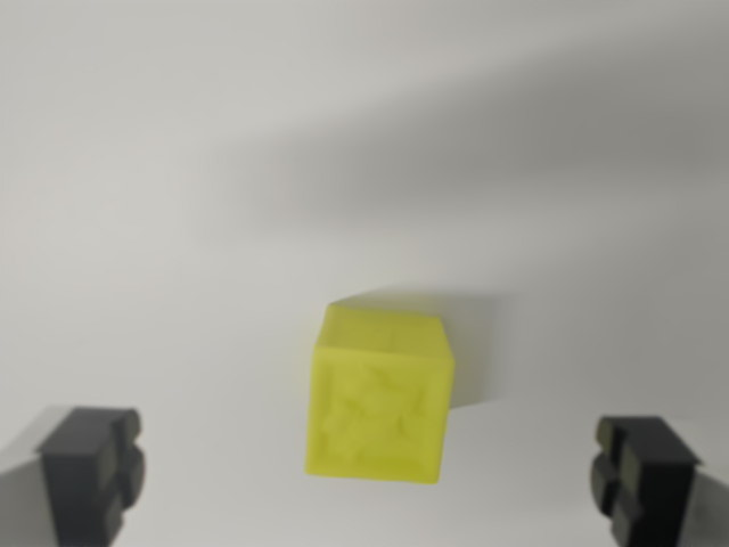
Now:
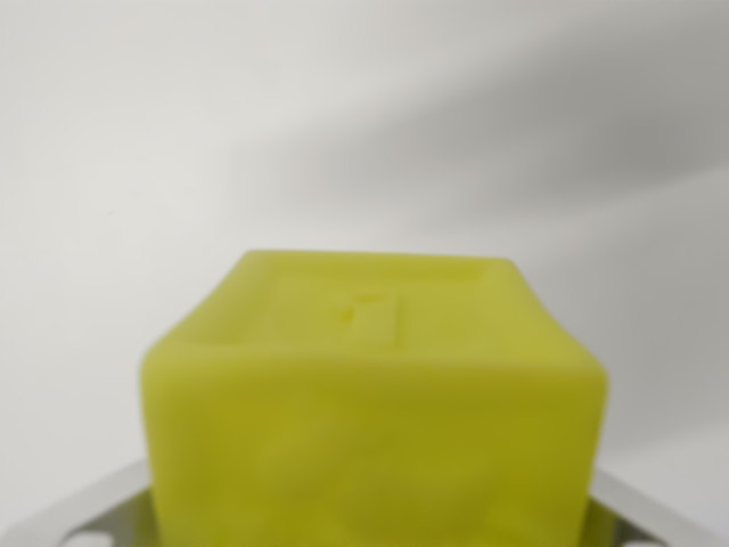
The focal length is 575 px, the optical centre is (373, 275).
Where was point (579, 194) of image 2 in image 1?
[596, 360]
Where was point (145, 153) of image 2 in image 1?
[126, 284]
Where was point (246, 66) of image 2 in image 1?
[246, 204]
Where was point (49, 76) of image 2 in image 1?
[25, 198]
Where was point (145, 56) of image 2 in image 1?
[134, 185]
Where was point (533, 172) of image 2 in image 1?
[549, 335]
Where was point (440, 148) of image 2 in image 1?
[450, 303]
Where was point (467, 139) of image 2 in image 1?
[480, 296]
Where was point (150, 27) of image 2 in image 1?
[143, 157]
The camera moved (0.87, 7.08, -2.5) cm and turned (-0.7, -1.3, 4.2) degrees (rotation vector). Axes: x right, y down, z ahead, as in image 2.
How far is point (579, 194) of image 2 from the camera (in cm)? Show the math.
Same point in image 1: (596, 360)
Lens distortion: small
Without the rotation = (596, 360) rotated by (0.7, 1.3, -4.2) degrees = (616, 336)
Parallax in y = 336 - 194 = 142 px
Pixels from centre = 336 - 275 = 61 px
Depth = (focal length * move down - pixels from centre * move ahead) / parallax = (575 * 7.08 - 61 * (-2.5)) / 142 = (4071 - (-152.5)) / 142 = 4223.5 / 142 = 29.7 cm
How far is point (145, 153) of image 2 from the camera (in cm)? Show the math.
Same point in image 1: (126, 284)
Lens distortion: small
Without the rotation = (126, 284) rotated by (0.7, 1.3, -4.2) degrees = (142, 294)
Parallax in y = 294 - 153 = 141 px
Pixels from centre = 294 - 275 = 19 px
Depth = (focal length * move down - pixels from centre * move ahead) / parallax = (575 * 7.08 - 19 * (-2.5)) / 141 = (4071 - (-47.5)) / 141 = 4118.5 / 141 = 29.2 cm
